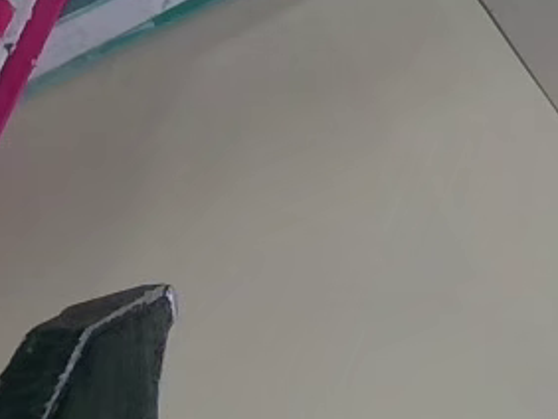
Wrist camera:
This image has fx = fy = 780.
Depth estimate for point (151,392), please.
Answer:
0.097 meters
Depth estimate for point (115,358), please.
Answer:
0.085 meters
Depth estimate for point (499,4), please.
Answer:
0.311 meters
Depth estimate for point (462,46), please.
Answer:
0.300 meters
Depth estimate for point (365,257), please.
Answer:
0.261 meters
